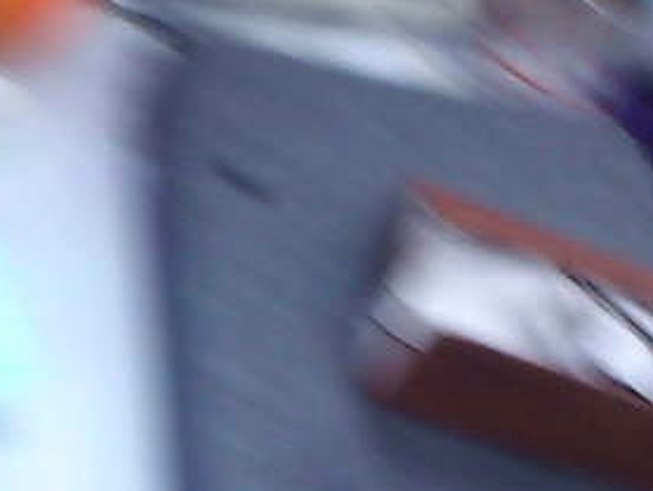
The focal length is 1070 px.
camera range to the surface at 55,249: 40.8 centimetres.
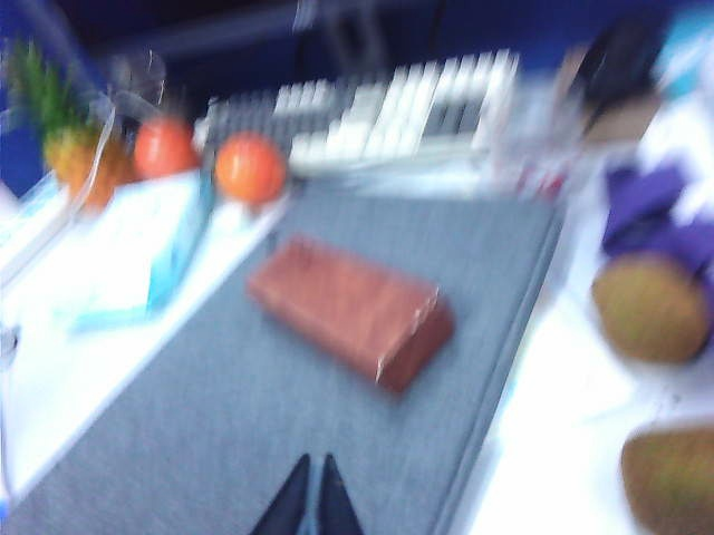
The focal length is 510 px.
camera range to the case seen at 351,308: 32.5 centimetres.
